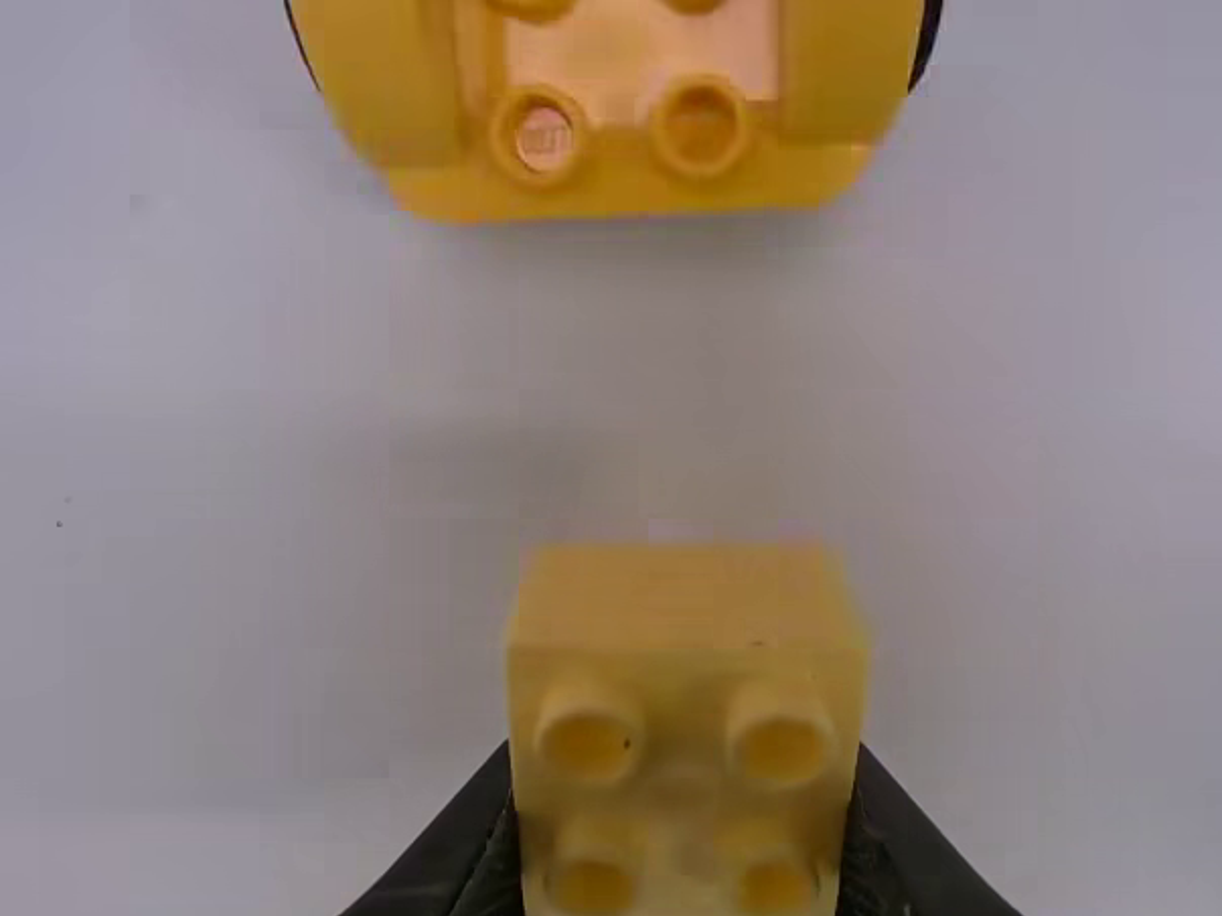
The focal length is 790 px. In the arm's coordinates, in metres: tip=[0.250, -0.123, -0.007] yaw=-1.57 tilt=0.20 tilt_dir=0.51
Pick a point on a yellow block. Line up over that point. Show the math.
Yellow block: at (685, 608)
Where the gripper would land: (669, 781)
Gap right in the image ≈ 0.002 m
Gap up in the image ≈ 0.025 m
Image right, in the arm's axes = (cos(yaw), sin(yaw)) = (cos(-1.57), sin(-1.57)) = (0.001, -1.000)
Image up, in the arm's axes = (-sin(yaw), cos(yaw)) = (1.000, 0.001)
Move = gap right × image right + gap up × image up = 0.002 × (0.001, -1.000) + 0.025 × (1.000, 0.001) = (0.025, -0.002) m
New position = tip + move = (0.250, -0.123) + (0.025, -0.002) = (0.275, -0.125) m
Length of the move = √(0.025² + (-0.002)²) = 0.025 m
Lined up before moving (within 0.02 m)? 0.025 ≥ 0.02, so no
